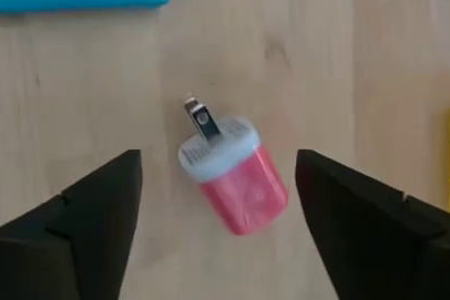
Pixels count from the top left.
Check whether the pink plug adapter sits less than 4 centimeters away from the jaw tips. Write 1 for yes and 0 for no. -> 1
